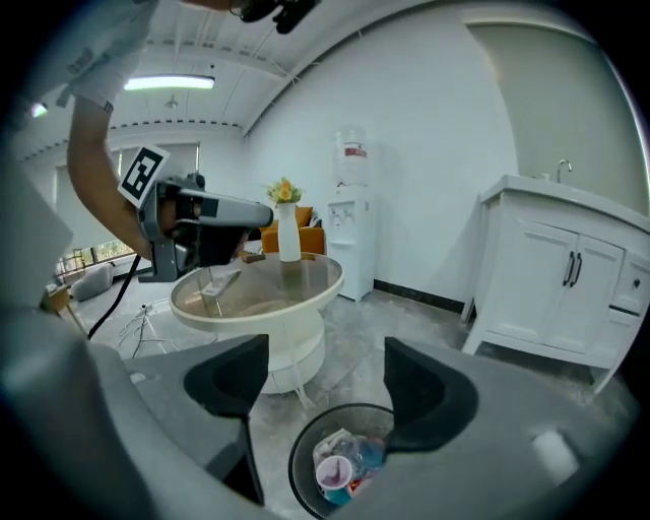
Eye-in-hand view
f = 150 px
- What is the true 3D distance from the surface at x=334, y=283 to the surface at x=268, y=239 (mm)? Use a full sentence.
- The direct distance between the surface at x=334, y=283 and the surface at x=268, y=239 works out to 1049 mm.
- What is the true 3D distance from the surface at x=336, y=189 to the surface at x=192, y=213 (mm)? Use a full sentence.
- The direct distance between the surface at x=336, y=189 and the surface at x=192, y=213 works out to 1092 mm.
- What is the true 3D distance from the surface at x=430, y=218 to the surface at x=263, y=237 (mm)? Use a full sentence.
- The direct distance between the surface at x=430, y=218 and the surface at x=263, y=237 works out to 1313 mm.
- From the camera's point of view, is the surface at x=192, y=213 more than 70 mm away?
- Yep.
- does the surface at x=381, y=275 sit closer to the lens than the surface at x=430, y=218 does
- Nope.
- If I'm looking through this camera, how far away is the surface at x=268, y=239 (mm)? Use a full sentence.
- The distance between the lens and the surface at x=268, y=239 is 1287 mm.
